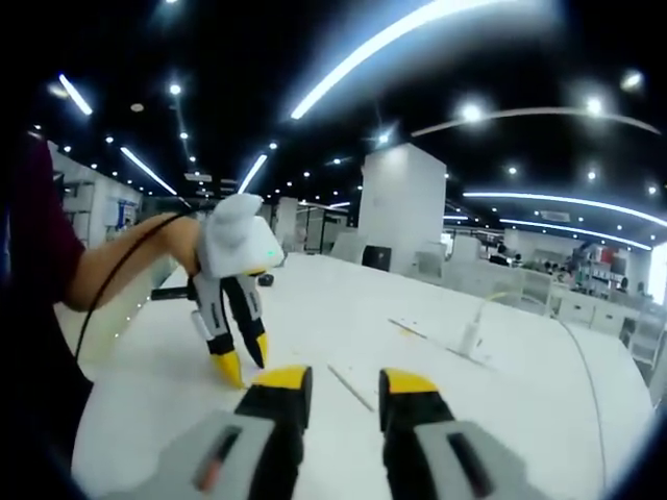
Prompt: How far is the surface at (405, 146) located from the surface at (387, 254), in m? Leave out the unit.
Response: 1.72

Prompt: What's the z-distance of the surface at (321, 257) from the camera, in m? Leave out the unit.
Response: 1.60

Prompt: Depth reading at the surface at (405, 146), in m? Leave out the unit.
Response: 2.92

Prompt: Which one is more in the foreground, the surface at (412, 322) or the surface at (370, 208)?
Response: surface at (412, 322)

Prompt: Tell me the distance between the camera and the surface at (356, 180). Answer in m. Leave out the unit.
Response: 4.72

